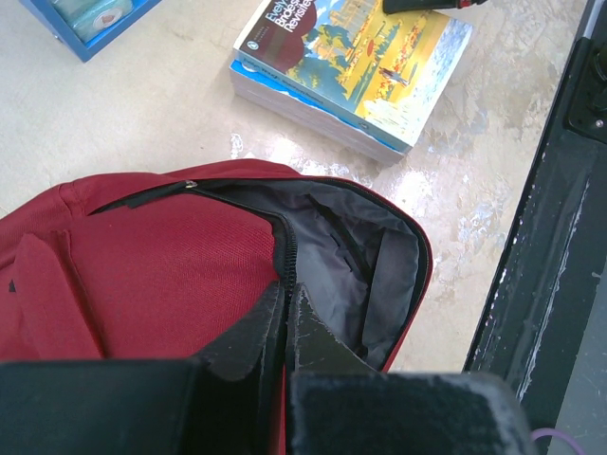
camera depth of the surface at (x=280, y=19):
358 millimetres
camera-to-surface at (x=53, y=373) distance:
33 millimetres
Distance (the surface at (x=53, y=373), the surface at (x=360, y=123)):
359 millimetres
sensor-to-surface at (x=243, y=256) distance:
188 millimetres
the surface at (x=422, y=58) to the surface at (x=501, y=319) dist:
295 millimetres
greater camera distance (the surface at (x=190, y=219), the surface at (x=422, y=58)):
the surface at (x=422, y=58)
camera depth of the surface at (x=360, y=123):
363 millimetres
